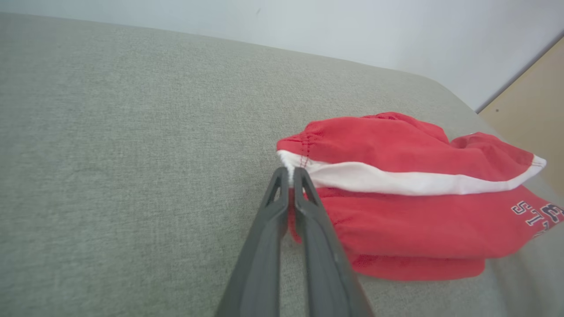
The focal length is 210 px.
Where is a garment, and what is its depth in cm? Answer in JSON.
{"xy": [396, 198], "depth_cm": 14.6}
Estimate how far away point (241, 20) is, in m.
0.459
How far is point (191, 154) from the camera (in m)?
0.157
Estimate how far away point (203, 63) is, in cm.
24.0
